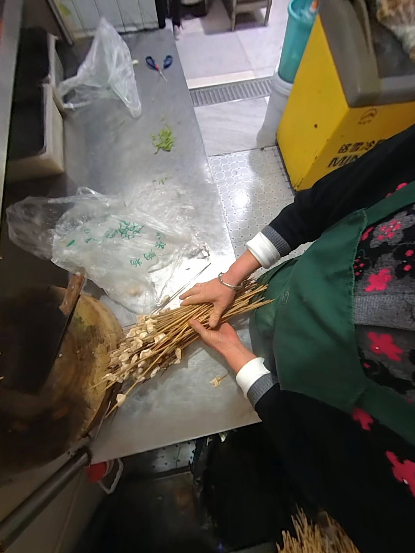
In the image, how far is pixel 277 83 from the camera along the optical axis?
4.864 feet

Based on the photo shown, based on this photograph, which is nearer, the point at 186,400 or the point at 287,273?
the point at 287,273

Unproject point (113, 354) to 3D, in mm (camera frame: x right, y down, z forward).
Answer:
(-217, 181, 442)

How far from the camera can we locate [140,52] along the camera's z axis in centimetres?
90.0

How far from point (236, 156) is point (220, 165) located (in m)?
0.163

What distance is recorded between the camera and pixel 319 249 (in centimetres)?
30.1

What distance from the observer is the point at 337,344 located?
0.210 m

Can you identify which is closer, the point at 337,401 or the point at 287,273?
the point at 337,401

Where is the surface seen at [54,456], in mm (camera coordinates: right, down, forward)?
(-328, 386, 409)

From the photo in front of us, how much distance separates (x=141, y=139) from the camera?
783 millimetres

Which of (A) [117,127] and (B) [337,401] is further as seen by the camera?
(A) [117,127]

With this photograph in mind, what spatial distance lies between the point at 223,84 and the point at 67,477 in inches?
112.46

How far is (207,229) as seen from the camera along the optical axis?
0.662m

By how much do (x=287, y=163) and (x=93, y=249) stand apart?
1.585 metres

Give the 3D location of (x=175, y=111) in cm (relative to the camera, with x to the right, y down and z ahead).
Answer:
(-13.6, -69.9, 80.6)

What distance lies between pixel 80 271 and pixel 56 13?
1274mm

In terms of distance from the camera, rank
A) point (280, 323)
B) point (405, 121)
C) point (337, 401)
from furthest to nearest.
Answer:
1. point (405, 121)
2. point (280, 323)
3. point (337, 401)

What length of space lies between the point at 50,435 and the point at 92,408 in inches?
3.94

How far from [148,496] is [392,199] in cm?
141.4

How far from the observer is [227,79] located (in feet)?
6.256

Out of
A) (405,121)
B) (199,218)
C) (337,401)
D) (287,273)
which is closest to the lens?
(337,401)

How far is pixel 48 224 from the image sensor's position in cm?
58.0

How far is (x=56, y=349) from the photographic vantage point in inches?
19.34
